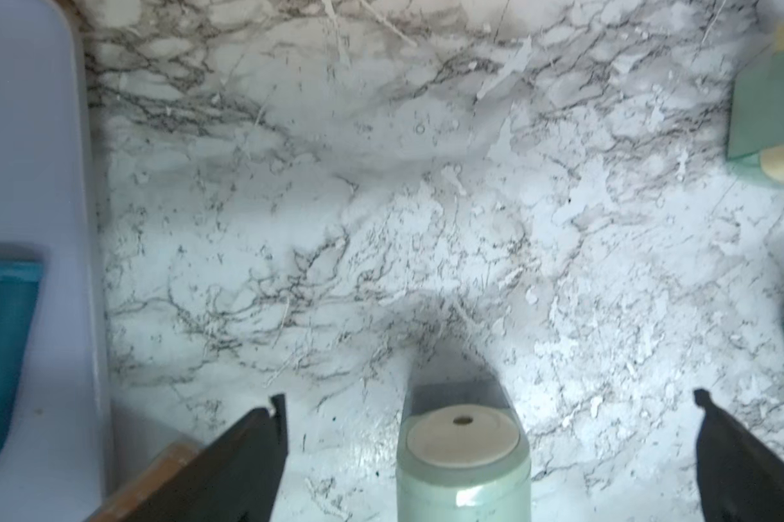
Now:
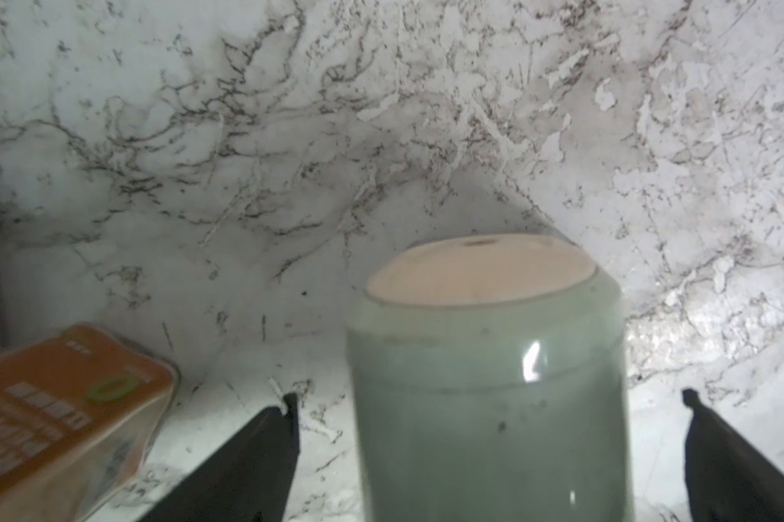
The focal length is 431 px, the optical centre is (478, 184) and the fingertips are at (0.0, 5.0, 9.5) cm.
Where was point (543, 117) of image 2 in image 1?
[494, 307]
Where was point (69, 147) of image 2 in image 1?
[178, 317]
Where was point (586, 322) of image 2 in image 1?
[516, 470]
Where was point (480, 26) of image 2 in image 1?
[459, 250]
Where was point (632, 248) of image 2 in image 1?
[544, 390]
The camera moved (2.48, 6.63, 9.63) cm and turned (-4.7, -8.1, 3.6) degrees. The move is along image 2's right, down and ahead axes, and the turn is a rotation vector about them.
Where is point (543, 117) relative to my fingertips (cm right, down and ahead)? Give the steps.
Match in image 1: (494, 307)
Lens distortion: small, but non-square pixels can throw off triangulation
Depth ≈ 15.0 cm
Right of the camera = (x - centre x) * depth / focal length = (543 - 478) * 15.0 / 431 = 2.3 cm
Down from the camera = (y - centre y) * depth / focal length = (117 - 184) * 15.0 / 431 = -2.3 cm
Offset = (right, down, depth) - fingertips = (2.3, -2.3, 15.0) - (0.0, 5.0, 9.5) = (2.3, -7.3, 5.5) cm
If I closed now, would that point be between the fingertips? no
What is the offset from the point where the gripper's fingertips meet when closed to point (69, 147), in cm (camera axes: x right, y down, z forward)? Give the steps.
Match in image 1: (178, 317)
Lens distortion: small
With the camera's turn undone = (178, 317) rotated by (4.7, 8.1, -3.6) degrees = (273, 285)
Disparity in x = 273 - 69 = 204 px
Pixels from centre = 273 - 478 = -205 px
Depth = (focal length * move right - pixels from centre * move ahead) / disparity = (431 * 2.48 - (-205) * 9.63) / 204 = (1068.88 - (-1974.15)) / 204 = 3043.03 / 204 = 14.9 cm
Right of the camera = (x - centre x) * depth / focal length = (69 - 478) * 14.9 / 431 = -14.1 cm
Down from the camera = (y - centre y) * depth / focal length = (147 - 184) * 14.9 / 431 = -1.3 cm
Offset = (right, down, depth) - fingertips = (-14.1, -1.3, 14.9) - (0.0, 5.0, 9.5) = (-14.1, -6.3, 5.4) cm
If I closed now, would that point be between the fingertips? no
